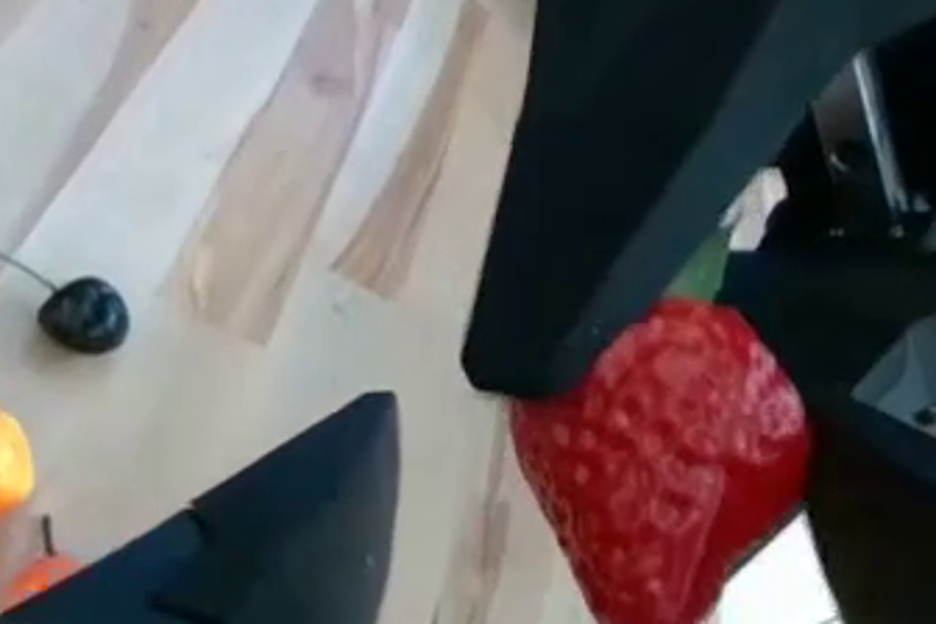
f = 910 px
Suppose a depth-based mist overlay is applied to the picture. Which of the red strawberry at pixel column 664, row 455 or the dark cherry at pixel column 82, row 316 would be hidden more by the mist? The dark cherry.
If the robot finishes with the red strawberry at pixel column 664, row 455 and moves on to the dark cherry at pixel column 82, row 316, is its sideways motion in the image to the left or right? Left.
Which direction word would mislead someone about where the dark cherry at pixel column 82, row 316 is relative to the red strawberry at pixel column 664, row 455, right or left? Right.
